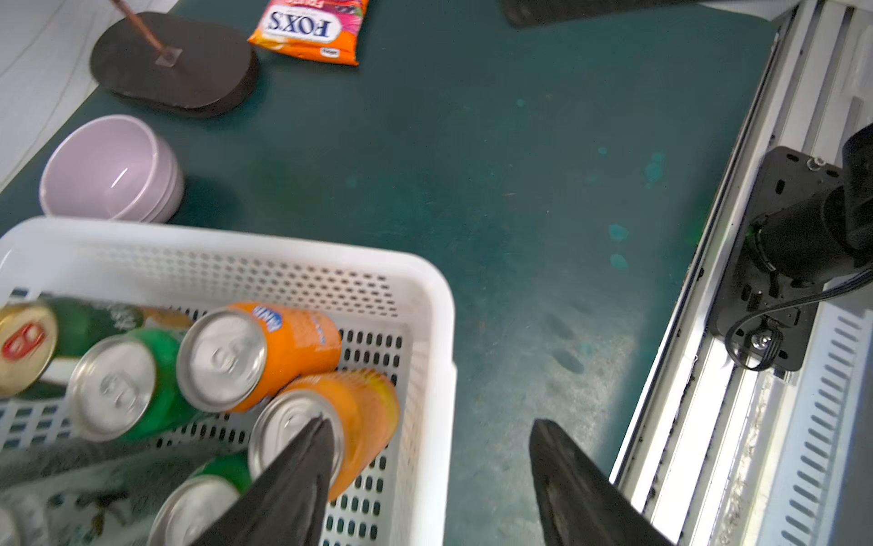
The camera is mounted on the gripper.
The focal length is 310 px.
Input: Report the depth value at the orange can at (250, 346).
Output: 17.3 cm
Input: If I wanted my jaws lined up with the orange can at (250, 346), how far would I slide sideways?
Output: 10.3 cm to the left
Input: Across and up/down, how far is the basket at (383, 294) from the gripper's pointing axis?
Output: 3.6 cm to the left, 3.1 cm down
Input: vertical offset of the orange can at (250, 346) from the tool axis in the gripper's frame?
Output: 2.9 cm down
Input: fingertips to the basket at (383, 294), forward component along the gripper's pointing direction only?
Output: 12.6 cm
